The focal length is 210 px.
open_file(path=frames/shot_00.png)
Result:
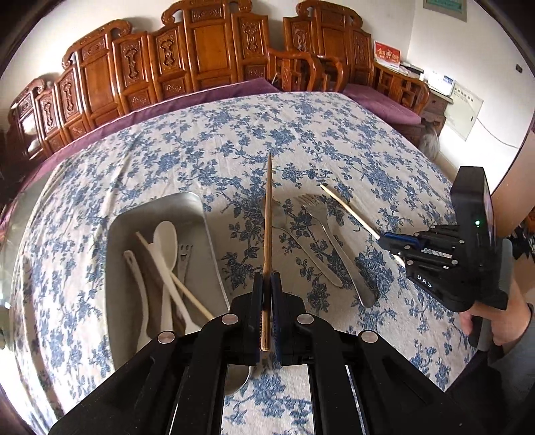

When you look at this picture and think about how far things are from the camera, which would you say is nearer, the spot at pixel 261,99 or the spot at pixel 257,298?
The spot at pixel 257,298.

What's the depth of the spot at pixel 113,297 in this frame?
15.4 centimeters.

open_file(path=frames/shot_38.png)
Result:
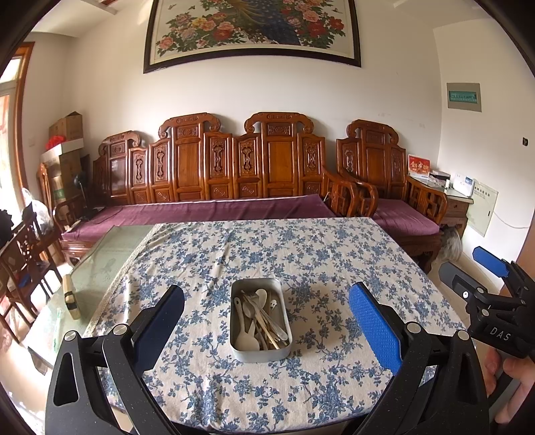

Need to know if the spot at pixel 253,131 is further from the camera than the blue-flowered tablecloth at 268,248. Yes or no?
Yes.

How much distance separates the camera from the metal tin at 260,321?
43.1 centimeters.

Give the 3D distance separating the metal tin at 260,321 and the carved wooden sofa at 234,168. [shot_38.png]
125.2 centimeters.

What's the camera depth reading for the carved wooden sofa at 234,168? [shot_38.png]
147.3 centimeters.

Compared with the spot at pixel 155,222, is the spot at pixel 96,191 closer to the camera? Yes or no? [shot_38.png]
No.

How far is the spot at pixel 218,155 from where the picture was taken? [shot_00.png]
34.9 centimeters.

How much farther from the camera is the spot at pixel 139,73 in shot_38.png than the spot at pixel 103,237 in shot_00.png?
88.0 centimeters.

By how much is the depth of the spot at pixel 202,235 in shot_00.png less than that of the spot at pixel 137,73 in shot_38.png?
87.5 centimeters.

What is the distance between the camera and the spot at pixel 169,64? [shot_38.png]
112.7 centimeters.

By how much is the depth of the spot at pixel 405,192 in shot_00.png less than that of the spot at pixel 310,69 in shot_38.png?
93.2 centimeters.

